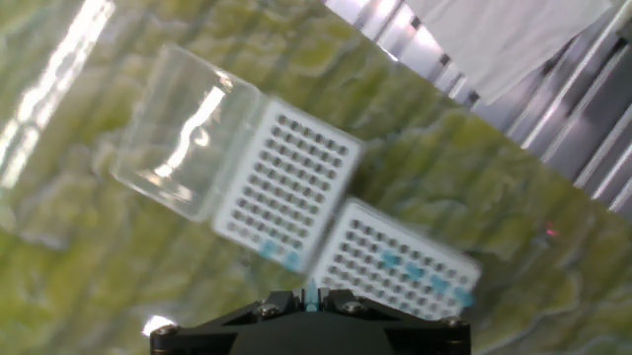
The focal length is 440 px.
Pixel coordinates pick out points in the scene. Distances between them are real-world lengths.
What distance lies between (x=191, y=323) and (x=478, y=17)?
380 mm

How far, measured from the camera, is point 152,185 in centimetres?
40.5

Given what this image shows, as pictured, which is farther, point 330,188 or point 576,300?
point 576,300

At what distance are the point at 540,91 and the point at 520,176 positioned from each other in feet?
0.253

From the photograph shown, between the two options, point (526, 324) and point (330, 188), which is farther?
point (526, 324)

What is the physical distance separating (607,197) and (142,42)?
438 mm

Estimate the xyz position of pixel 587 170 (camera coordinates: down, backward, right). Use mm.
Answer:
(-4, -404, 241)

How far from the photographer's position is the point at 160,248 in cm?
41.1

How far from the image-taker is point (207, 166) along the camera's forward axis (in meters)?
0.402

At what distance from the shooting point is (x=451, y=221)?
1.333 feet

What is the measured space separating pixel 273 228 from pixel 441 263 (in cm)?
13.5

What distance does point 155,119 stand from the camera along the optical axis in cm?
39.9

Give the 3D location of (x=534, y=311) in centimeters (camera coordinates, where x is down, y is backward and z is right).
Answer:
(12.6, -41.3, 19.8)

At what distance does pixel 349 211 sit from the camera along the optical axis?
0.349 meters

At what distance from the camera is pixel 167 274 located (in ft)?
1.358

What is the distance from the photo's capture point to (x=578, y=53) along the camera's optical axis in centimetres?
39.4

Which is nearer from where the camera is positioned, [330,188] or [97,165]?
[330,188]

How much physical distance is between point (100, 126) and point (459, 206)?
331 millimetres

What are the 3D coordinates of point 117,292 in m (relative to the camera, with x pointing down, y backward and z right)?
(0.110, -0.416, -0.187)

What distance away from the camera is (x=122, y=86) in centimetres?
39.6

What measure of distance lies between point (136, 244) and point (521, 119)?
36.6 cm
